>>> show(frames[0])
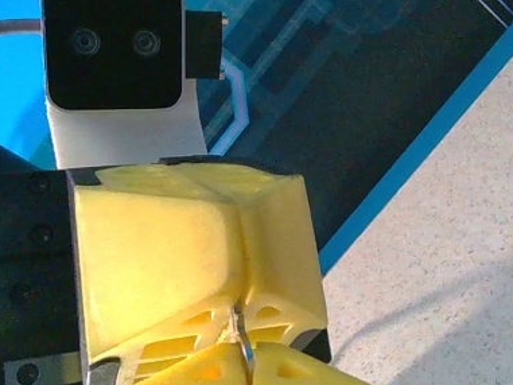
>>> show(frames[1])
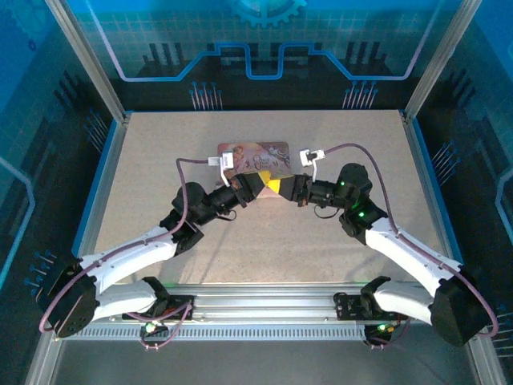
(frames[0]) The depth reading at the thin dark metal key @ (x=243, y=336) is 9.1 centimetres.
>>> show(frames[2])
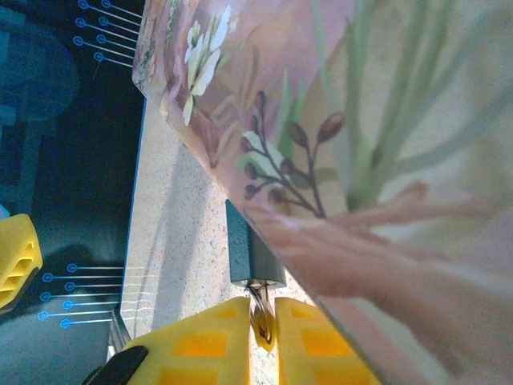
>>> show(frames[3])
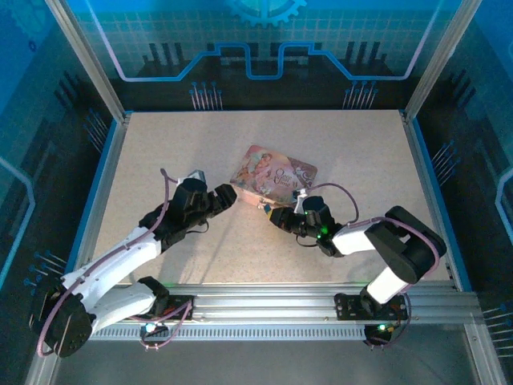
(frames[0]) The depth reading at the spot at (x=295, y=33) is 70.7 centimetres.
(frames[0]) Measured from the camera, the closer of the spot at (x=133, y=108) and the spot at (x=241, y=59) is the spot at (x=133, y=108).
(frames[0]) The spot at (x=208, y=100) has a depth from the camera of 71.7 centimetres.
